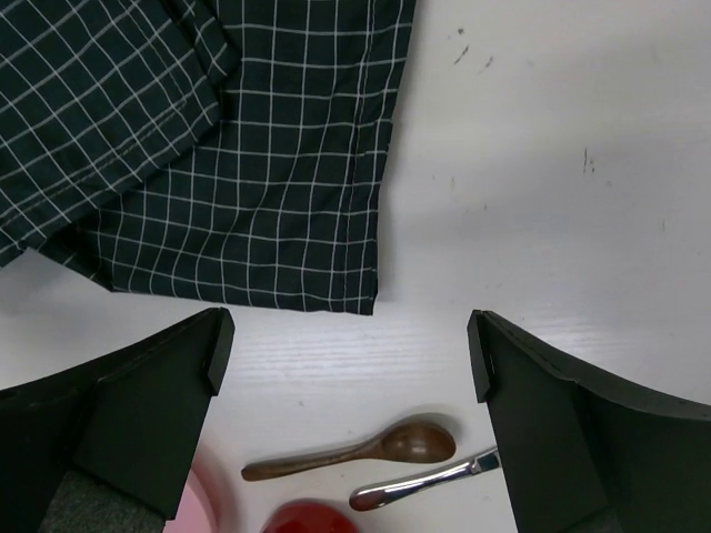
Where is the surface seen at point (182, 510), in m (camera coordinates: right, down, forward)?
(-0.143, 0.194, 0.338)

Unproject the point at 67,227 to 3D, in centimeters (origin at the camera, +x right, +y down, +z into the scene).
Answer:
(-20.1, -2.4, 29.0)

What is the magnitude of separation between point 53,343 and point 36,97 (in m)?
0.18

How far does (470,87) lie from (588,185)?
0.08m

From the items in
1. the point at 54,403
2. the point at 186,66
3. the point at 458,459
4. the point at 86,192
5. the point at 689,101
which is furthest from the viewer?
the point at 458,459

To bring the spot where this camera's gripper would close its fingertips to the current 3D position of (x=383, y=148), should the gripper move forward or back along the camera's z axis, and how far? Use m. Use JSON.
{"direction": "forward", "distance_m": 0.086}

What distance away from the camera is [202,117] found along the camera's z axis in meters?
0.24

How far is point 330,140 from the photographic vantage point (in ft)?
0.79

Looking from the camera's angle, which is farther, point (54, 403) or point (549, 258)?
point (549, 258)

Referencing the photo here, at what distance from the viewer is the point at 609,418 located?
68mm

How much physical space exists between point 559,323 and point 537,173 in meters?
0.09

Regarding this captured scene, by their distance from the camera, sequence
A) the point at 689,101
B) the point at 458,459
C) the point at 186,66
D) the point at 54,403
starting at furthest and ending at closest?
the point at 458,459
the point at 186,66
the point at 689,101
the point at 54,403

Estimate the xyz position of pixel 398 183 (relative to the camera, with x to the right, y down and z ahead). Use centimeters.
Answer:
(1.9, -4.5, 24.9)

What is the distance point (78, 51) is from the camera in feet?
0.81

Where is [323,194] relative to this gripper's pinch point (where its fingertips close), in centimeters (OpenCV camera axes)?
(-1.8, -5.8, 10.0)

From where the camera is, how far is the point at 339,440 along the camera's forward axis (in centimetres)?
30.2

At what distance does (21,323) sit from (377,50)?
1.056 feet

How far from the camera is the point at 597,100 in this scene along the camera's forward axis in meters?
0.22

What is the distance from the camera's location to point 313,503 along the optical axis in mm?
321

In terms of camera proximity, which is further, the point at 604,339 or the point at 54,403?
the point at 604,339

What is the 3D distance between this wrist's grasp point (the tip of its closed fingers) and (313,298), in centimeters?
11.4

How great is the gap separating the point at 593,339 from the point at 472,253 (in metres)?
0.09

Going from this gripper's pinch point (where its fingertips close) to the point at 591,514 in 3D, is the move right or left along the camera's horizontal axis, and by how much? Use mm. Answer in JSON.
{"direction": "right", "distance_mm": 45}

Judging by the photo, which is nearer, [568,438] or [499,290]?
[568,438]

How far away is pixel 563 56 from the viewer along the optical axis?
8.54 inches

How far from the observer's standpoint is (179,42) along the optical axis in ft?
0.78

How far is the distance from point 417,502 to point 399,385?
0.09 meters
